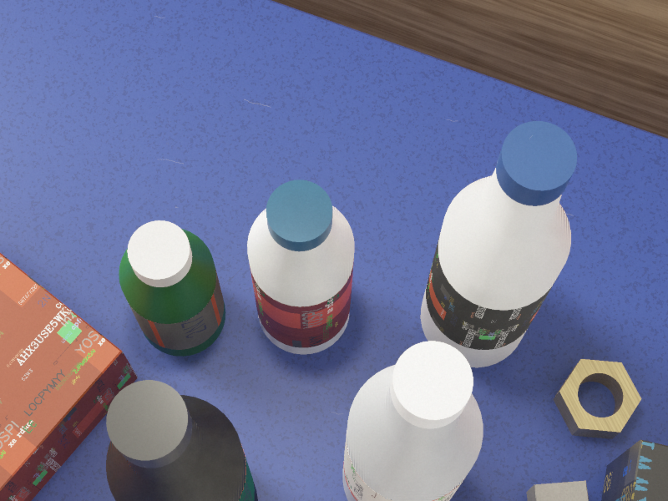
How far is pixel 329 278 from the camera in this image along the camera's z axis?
0.605 metres

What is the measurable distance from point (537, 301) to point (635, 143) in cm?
19.3

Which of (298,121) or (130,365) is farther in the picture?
(298,121)

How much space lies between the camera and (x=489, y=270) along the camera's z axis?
57.0 centimetres

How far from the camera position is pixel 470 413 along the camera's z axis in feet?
1.776

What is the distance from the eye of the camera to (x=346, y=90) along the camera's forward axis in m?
0.767

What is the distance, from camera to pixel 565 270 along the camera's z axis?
2.399ft

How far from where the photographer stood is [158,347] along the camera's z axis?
27.86 inches

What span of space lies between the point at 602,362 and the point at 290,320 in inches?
6.93

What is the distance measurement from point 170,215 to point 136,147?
0.158 ft

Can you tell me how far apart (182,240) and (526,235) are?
6.72 inches

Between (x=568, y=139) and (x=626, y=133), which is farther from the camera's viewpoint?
(x=626, y=133)

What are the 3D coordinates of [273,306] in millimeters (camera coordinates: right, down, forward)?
(-30, 28, 638)

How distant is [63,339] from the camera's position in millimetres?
653

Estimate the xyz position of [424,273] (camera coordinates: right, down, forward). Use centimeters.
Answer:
(5.2, 1.3, 73.0)

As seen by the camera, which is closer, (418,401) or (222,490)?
(418,401)

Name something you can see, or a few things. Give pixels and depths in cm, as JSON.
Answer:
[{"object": "bottle", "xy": [413, 428], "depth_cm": 49.3}]

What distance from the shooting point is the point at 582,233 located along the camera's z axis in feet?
2.424
